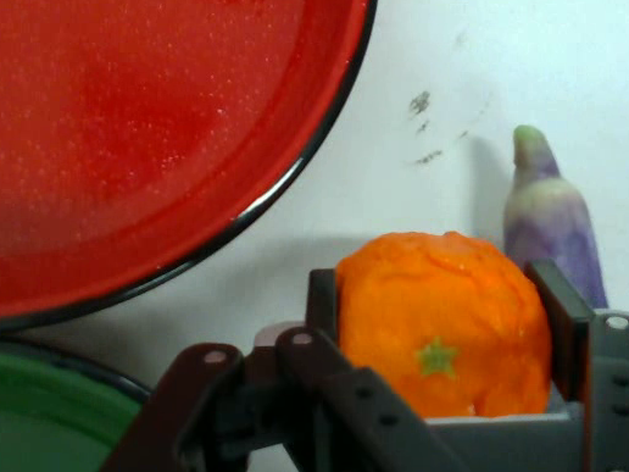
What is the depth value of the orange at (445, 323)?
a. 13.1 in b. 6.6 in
b. 6.6 in
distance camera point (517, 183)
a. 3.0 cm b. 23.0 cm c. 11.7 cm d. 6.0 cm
b. 23.0 cm
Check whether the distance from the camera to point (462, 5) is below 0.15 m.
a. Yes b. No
b. No
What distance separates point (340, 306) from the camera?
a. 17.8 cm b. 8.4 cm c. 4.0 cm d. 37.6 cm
a. 17.8 cm
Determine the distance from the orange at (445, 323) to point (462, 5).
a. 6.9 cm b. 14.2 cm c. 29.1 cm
b. 14.2 cm
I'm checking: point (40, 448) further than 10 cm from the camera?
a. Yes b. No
a. Yes
